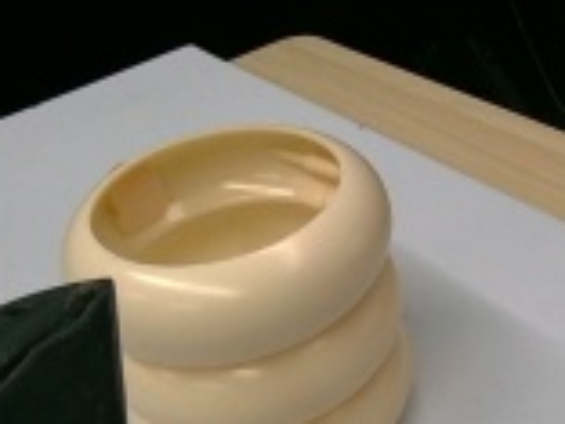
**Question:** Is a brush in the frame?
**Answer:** No

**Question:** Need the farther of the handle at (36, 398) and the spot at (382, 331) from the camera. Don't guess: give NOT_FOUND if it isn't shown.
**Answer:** NOT_FOUND

